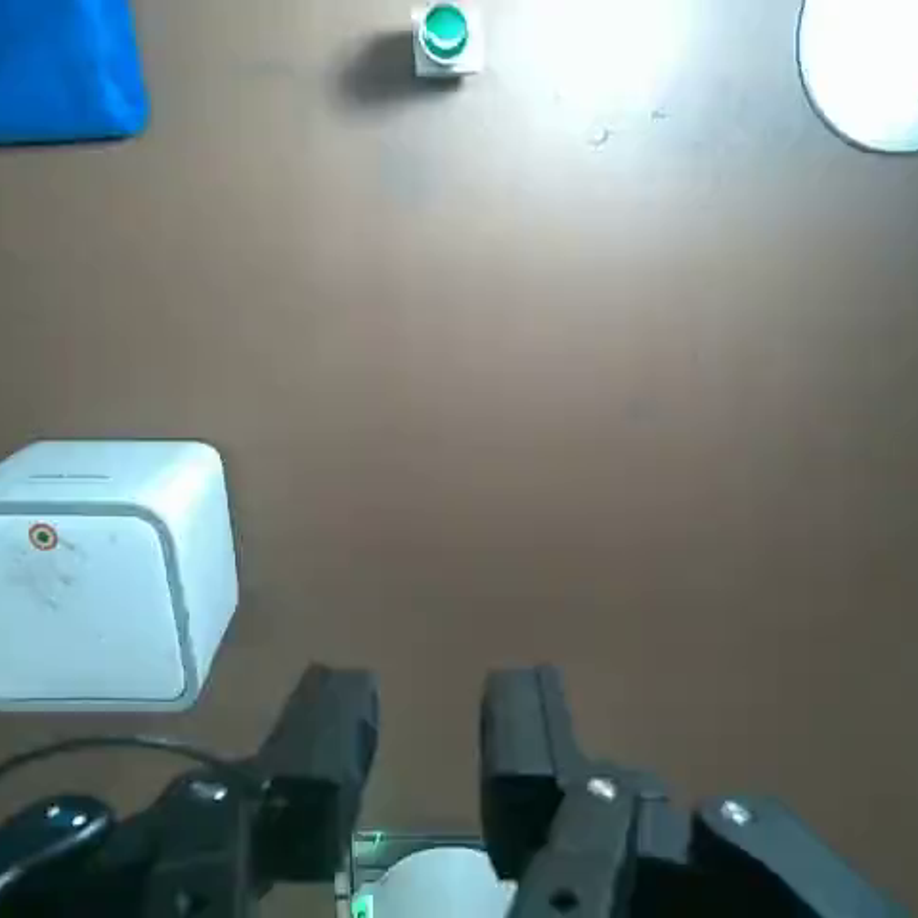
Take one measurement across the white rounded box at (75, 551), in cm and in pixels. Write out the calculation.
Physical span ≈ 17.9 cm
Endpoints: (74, 440), (77, 708)
Span in the image = √((77 - 74)² + (708 - 440)²) = 268 px
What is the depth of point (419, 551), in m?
0.567
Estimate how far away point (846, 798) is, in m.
0.677
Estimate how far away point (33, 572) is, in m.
0.434
